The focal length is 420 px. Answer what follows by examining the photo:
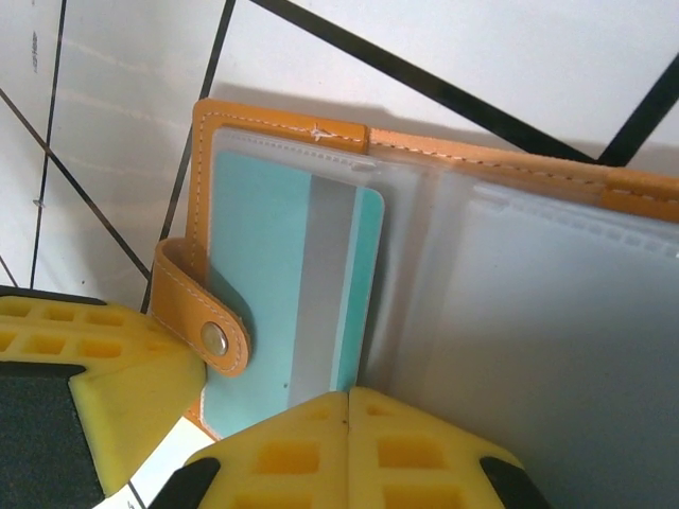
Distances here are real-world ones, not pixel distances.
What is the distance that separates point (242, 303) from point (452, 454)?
65 mm

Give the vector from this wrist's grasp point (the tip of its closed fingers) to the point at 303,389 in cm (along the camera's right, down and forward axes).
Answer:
(-1.0, -0.3, 0.6)

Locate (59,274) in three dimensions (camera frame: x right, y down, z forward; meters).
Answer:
(-0.138, 0.007, 0.205)

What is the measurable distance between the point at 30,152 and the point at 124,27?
0.352 feet

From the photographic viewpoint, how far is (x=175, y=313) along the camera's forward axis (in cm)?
12.2

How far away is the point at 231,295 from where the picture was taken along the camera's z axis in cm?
11.2

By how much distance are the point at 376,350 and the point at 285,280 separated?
0.027 meters

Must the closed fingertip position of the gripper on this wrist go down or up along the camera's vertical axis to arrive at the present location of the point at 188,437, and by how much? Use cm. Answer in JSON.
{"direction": "down", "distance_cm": 3.0}

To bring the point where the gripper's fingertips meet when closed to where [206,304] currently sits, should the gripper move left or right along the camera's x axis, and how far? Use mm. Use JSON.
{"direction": "left", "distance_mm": 38}

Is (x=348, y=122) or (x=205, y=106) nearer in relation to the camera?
(x=348, y=122)

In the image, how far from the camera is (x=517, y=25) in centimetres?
7.0

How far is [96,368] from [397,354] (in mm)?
72

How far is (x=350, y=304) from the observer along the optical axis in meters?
0.086

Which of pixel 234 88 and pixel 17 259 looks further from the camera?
pixel 17 259

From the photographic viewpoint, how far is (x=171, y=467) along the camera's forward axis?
0.532 feet

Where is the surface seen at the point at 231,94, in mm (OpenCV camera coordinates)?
(-29, -45, 114)

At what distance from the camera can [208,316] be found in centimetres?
11.3

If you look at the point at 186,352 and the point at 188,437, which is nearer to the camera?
the point at 186,352

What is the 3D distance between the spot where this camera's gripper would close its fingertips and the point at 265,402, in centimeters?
2.8

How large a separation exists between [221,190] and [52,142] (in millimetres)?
134

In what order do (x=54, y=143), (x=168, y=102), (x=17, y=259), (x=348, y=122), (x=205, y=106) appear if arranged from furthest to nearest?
(x=17, y=259) > (x=54, y=143) > (x=168, y=102) > (x=205, y=106) > (x=348, y=122)

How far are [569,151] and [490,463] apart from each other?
51 millimetres

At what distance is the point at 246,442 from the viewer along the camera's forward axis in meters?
0.069

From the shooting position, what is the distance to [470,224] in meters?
0.068

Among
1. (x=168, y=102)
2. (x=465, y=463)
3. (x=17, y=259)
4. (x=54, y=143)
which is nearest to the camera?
(x=465, y=463)

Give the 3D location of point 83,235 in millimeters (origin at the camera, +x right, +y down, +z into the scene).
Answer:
(-113, -10, 183)

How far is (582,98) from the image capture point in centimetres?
6.6
